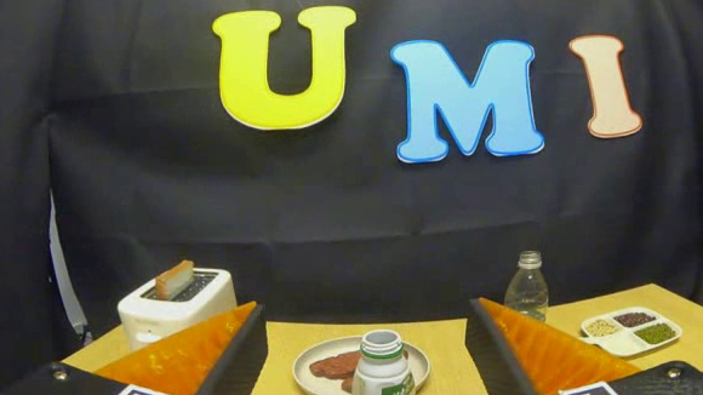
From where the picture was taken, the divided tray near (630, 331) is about 48.3 centimeters away.
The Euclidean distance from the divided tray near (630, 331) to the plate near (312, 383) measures 49.2 centimeters.
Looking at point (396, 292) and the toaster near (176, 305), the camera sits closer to the toaster near (176, 305).
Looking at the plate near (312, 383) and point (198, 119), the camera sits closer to the plate near (312, 383).
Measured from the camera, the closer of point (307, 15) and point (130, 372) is point (130, 372).
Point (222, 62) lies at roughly 73.7 centimeters from the camera.
